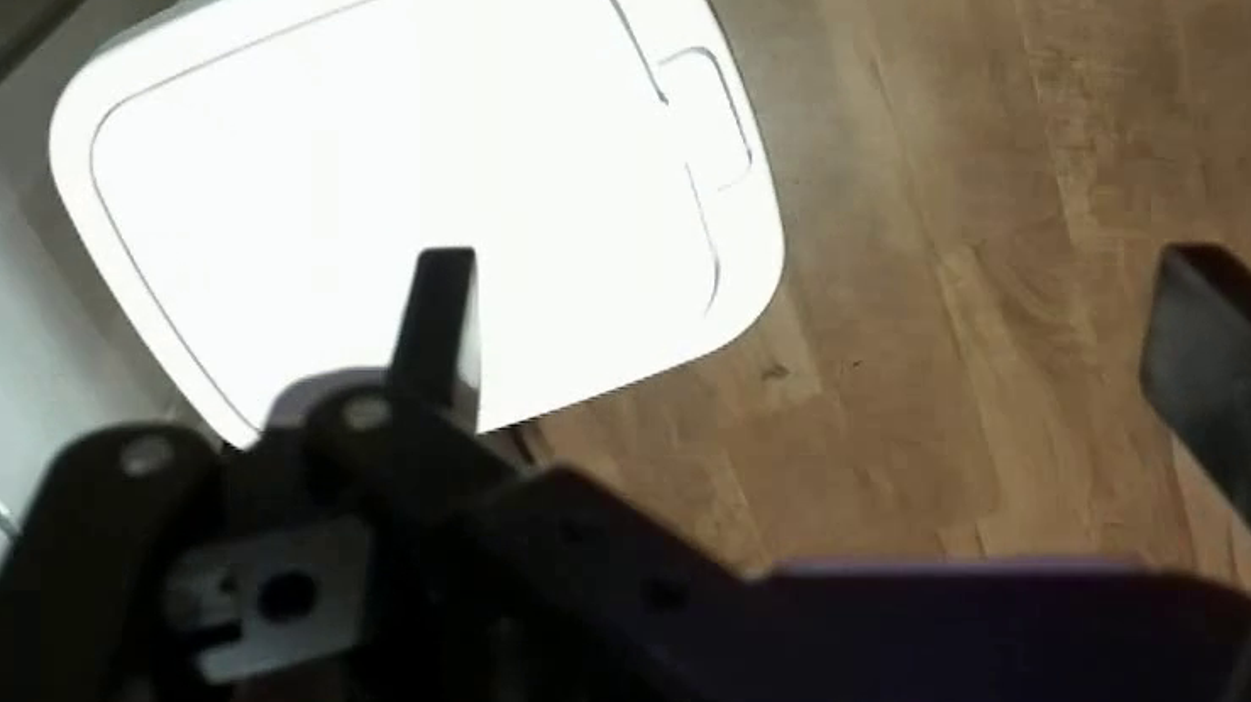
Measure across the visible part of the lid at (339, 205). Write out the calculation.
Physical size: about 39.1 cm
Edges: (81, 231), (758, 165)
Apparent size = sqrt((758 - 81)^2 + (231 - 165)^2) = 680 px
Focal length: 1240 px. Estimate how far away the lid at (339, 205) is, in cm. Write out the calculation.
Distance from the camera = focal length * physical size / apparent size = 1240 * 39.1 / 680 = 71.3 cm
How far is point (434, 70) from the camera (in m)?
0.671
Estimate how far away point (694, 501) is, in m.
1.566
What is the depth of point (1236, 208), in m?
1.382
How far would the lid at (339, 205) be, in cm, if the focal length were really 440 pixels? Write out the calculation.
Distance from the camera = focal length * physical size / apparent size = 440 * 39.1 / 680 = 25.3 cm
